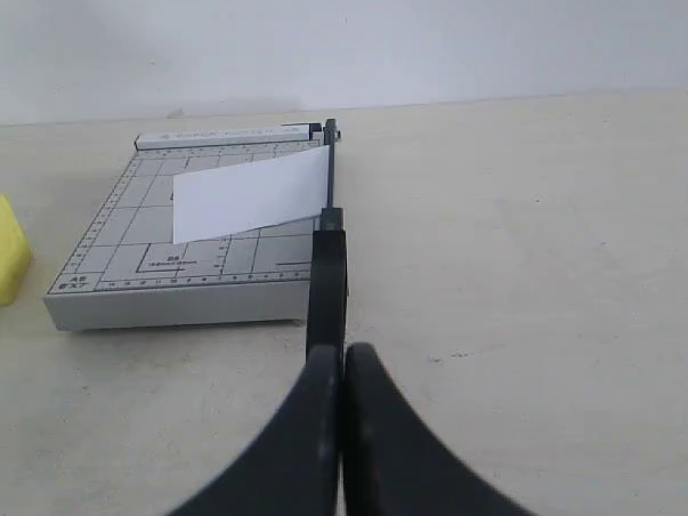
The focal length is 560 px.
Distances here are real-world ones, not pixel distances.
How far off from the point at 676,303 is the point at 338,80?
42.0cm

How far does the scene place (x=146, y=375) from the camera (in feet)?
1.17

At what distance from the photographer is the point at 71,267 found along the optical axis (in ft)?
1.27

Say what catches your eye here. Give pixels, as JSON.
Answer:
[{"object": "blade handle", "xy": [326, 283]}]

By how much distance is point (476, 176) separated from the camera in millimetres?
516

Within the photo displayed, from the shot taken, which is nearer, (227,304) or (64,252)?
(227,304)

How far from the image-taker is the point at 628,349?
1.133ft

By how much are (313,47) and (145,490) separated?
0.48 meters

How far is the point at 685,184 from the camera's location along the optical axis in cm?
48.0

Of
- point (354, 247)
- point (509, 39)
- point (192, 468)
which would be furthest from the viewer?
point (509, 39)

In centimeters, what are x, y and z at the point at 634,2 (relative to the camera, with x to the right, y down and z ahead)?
(30.0, -26.3, 57.5)

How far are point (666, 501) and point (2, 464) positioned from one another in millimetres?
341

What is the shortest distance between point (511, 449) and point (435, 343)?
3.20 inches

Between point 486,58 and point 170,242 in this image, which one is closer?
point 170,242

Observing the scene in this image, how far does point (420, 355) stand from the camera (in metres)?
0.35

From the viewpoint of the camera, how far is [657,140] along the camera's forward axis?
54.4cm

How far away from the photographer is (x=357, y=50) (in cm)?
61.7

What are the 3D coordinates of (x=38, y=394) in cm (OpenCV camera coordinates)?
(-18.7, 8.3, 35.2)
